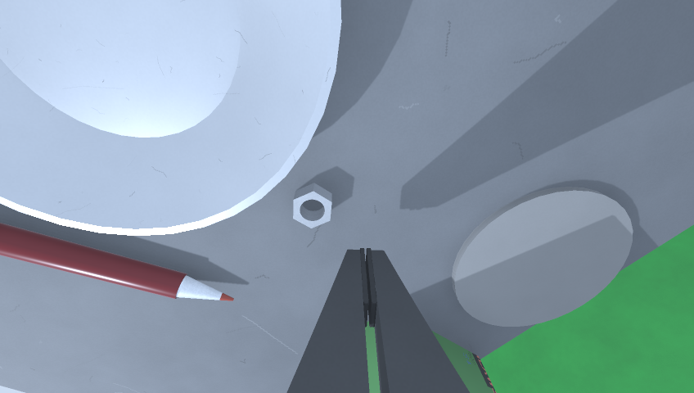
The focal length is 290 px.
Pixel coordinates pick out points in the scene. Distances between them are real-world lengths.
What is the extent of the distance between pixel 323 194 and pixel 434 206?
5.3cm

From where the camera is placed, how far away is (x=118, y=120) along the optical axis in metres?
0.104

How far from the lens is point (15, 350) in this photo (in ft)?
0.535

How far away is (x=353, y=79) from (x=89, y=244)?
0.142 metres

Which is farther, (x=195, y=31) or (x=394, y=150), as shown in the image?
(x=394, y=150)

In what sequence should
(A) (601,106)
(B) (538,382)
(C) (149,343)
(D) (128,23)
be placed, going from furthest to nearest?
(B) (538,382) > (C) (149,343) > (A) (601,106) > (D) (128,23)

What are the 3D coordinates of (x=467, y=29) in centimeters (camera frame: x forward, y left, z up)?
(10.1, -4.3, 5.9)

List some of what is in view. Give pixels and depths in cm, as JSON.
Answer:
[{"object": "marker", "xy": [101, 264], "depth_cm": 12.6}, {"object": "nut", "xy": [308, 214], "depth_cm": 12.8}, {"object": "coaster", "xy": [542, 256], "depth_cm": 14.8}, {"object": "plate", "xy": [157, 106], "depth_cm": 10.3}]

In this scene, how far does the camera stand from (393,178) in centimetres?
12.6

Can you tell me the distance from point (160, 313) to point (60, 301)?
0.049m

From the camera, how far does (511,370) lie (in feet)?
1.592

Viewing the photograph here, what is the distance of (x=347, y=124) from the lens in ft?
0.374

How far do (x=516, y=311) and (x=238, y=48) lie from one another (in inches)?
7.58

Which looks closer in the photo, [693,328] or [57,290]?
[57,290]

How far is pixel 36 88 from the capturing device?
0.321 ft

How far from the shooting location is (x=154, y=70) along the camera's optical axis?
3.83 inches

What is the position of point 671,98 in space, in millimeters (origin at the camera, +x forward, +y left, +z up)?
(117, -133, 40)

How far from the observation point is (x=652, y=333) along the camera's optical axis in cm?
38.2
